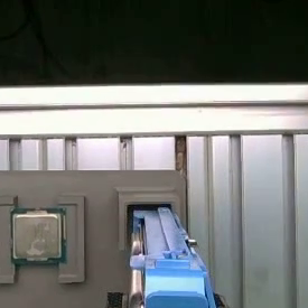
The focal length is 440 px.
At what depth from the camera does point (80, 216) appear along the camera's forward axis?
0.994 feet

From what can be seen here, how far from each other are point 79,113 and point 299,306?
216 mm

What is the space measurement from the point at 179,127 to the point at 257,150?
61 mm

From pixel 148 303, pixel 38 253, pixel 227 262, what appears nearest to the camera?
pixel 148 303

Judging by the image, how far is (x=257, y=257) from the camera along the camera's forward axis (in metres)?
0.33

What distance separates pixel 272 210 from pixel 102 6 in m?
0.94

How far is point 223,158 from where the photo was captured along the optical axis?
32.7cm

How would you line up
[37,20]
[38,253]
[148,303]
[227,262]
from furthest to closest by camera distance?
1. [37,20]
2. [227,262]
3. [38,253]
4. [148,303]

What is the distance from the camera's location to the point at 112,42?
1144 mm

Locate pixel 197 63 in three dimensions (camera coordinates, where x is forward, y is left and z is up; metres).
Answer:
(1.161, -0.114, 0.239)

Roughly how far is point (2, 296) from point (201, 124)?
0.19 meters

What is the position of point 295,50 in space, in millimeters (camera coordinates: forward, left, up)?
(1179, -376, 275)

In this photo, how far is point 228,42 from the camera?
1165mm

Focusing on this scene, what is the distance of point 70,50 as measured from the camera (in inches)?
44.80

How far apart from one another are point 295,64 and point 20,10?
2.414 feet

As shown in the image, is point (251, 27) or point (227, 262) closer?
point (227, 262)

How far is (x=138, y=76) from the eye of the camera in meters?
1.15

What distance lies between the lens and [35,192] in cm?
30.6

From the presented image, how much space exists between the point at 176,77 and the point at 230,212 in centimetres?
86.5

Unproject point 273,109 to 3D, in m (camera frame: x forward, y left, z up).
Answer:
(0.329, -0.089, 0.033)

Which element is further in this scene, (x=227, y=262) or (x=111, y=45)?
(x=111, y=45)

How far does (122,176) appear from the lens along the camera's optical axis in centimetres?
31.6

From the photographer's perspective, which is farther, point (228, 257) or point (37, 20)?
point (37, 20)
